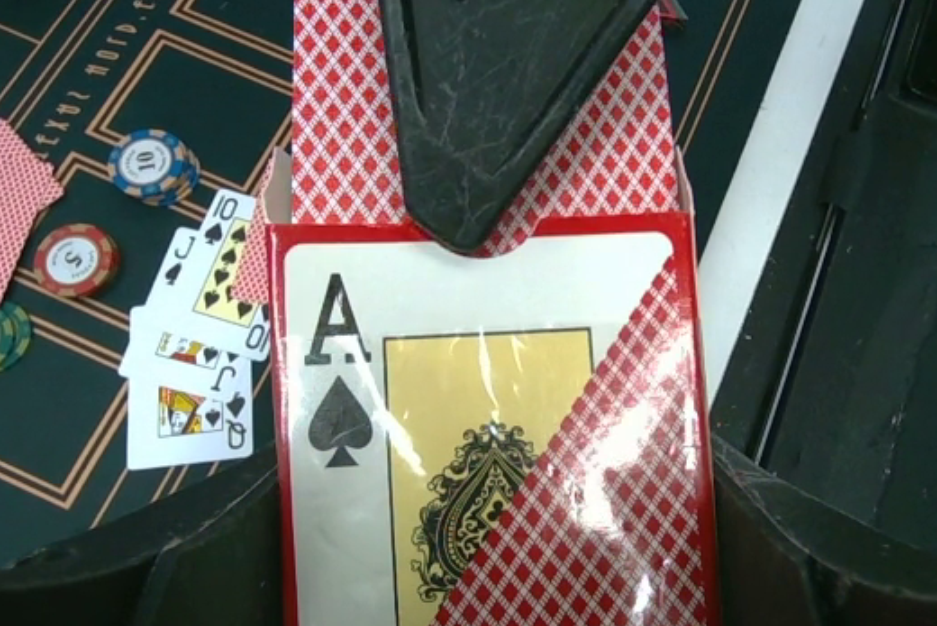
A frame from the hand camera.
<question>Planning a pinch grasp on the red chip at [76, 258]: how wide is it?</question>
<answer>Around 4.3 cm.</answer>
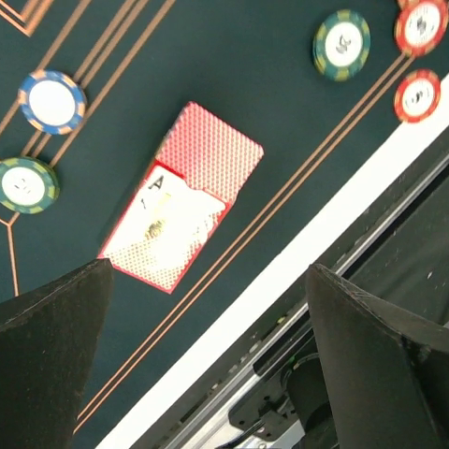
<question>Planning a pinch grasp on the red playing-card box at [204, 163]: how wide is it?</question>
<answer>Around 6.4 cm.</answer>
